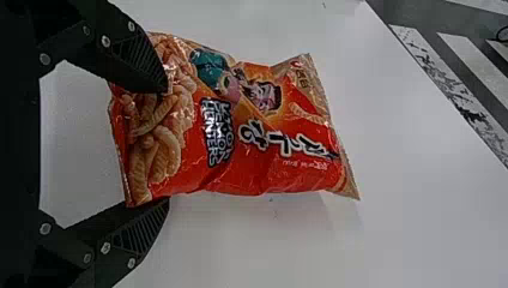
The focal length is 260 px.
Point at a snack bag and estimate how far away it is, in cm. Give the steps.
Position in the image: (234, 135)
Edges: (111, 121), (328, 113)
Apparent size = sqrt((328 - 111)^2 + (121 - 113)^2) = 217 px
Physical size ≈ 17.3 cm
Distance = focal length * physical size / apparent size = 260 * 17.3 / 217 = 20.7 cm
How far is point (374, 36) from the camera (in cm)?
48.6
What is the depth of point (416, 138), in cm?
35.5
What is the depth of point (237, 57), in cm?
33.3
